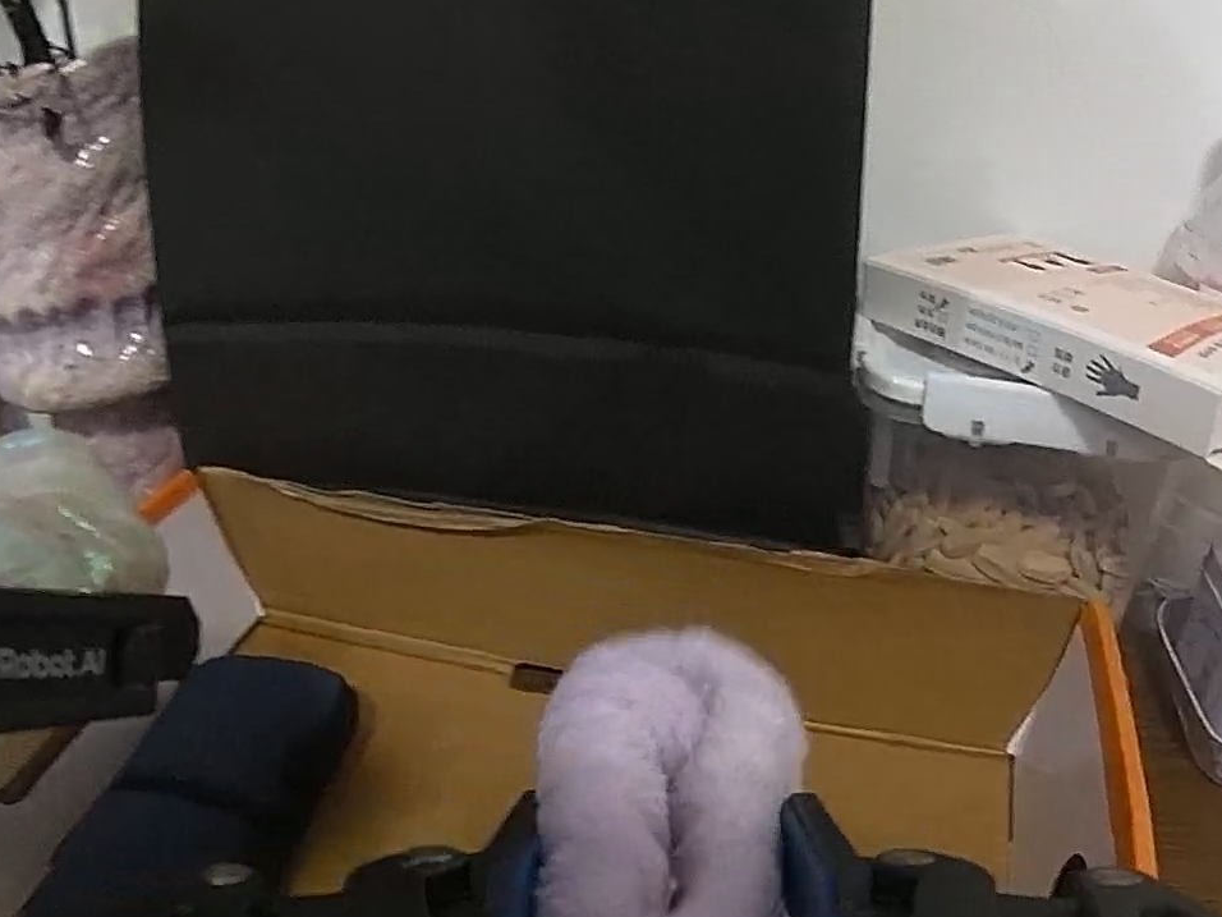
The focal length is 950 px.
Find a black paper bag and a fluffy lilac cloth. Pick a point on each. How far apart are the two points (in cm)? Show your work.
Black paper bag: pixel (509, 22), depth ≈ 23.1 cm
Fluffy lilac cloth: pixel (671, 738), depth ≈ 13.3 cm
Offset across the image ≈ 18.7 cm
Depth offset = 23.1 - 13.3 = 9.8 cm
Distance = √(offset across the image² + depth offset²) = √(18.7² + 9.8²) = 21.1 cm
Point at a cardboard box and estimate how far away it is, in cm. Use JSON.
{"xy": [1190, 368], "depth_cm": 21.9}
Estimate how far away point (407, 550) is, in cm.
32.4
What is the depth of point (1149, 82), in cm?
28.7
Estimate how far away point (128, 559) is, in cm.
17.6
